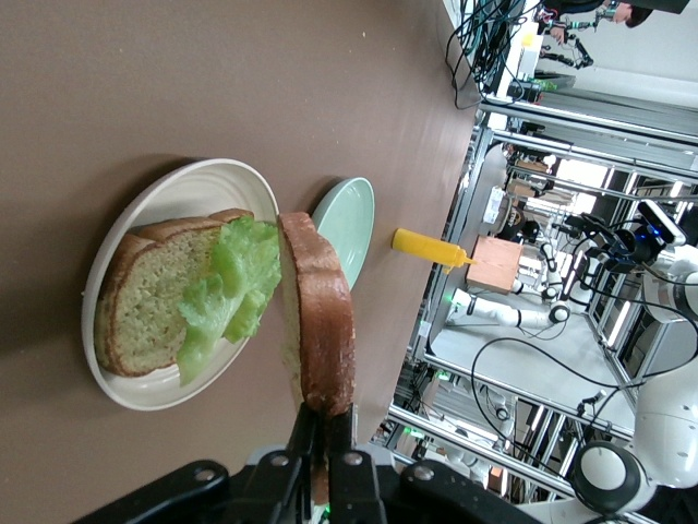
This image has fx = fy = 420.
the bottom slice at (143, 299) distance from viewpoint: 28.2 centimetres
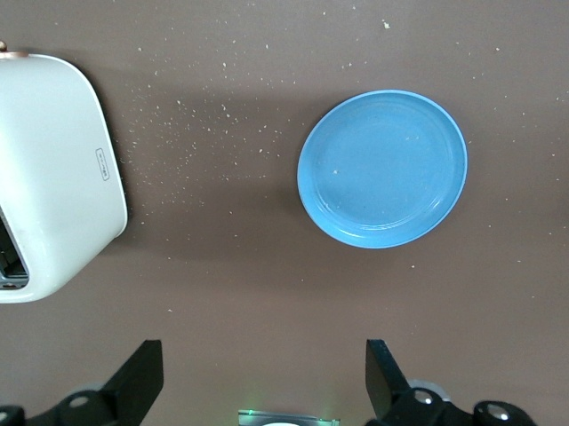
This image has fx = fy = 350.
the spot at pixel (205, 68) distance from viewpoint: 38.7 centimetres
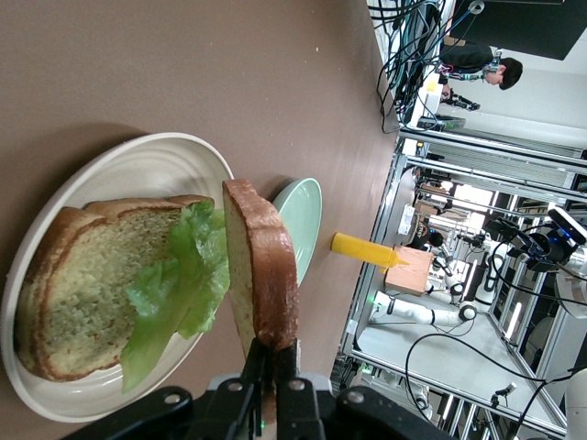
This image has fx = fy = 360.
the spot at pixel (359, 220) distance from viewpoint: 111.6 centimetres
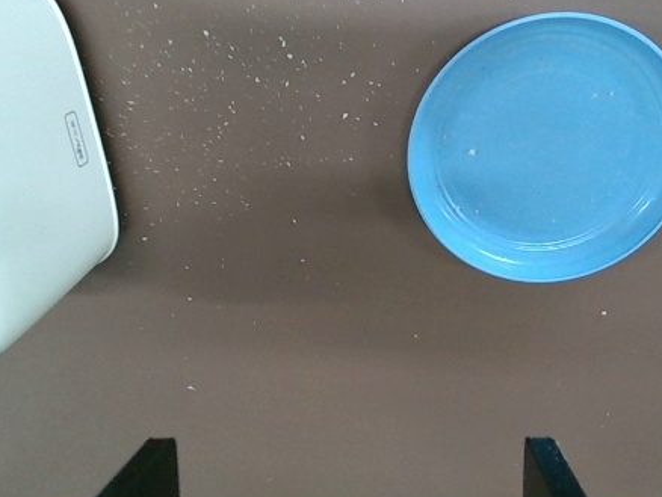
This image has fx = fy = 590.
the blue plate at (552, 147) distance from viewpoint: 40.6 centimetres
